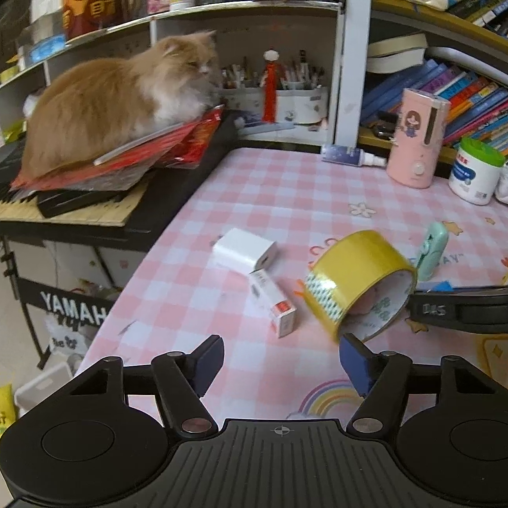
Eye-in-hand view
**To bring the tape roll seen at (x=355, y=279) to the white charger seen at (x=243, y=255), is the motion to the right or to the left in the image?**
Left

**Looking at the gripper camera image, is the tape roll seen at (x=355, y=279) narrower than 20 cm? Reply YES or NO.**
YES

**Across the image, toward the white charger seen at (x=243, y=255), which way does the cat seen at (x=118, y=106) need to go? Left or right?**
Right

